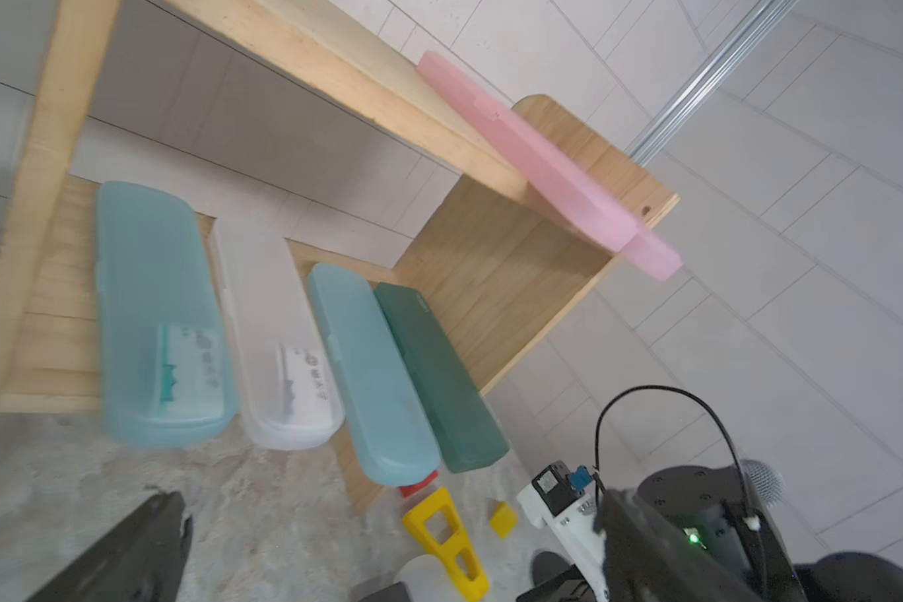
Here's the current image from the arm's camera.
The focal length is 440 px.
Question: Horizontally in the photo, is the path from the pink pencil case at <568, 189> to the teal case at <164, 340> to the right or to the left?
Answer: Left.

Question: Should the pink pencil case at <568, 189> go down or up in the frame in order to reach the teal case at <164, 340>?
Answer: Down.

